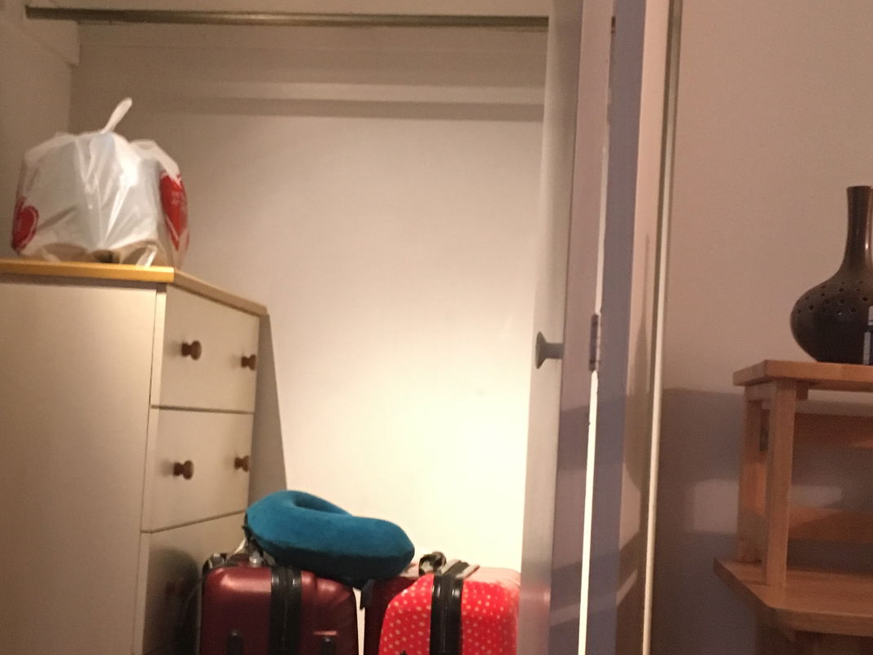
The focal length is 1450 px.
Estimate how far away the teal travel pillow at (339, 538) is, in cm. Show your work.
Opposite edges: (246, 510), (412, 560)
Actual span ≈ 31.1 cm
Span in pixels = √((412 − 246)² + (560 − 510)²) = 173 px
Depth = focal length × actual span ÷ span in pixels = 1450 × 31.1 ÷ 173 = 260.7 cm
